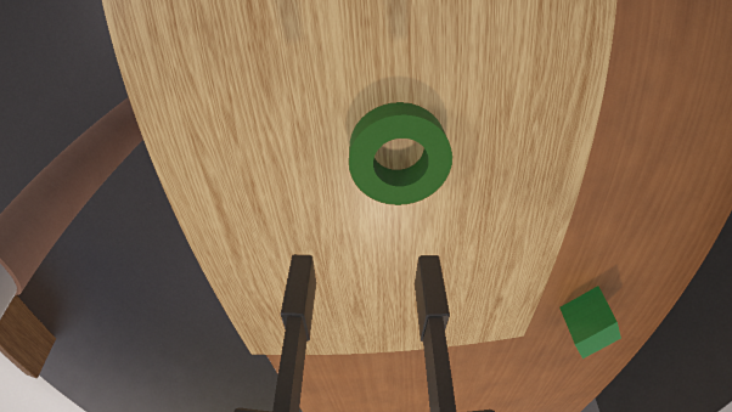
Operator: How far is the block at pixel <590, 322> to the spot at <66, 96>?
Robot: 162.6 centimeters
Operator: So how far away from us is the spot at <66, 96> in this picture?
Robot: 100.5 centimeters
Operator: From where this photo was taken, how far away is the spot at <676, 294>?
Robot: 34.6 centimeters
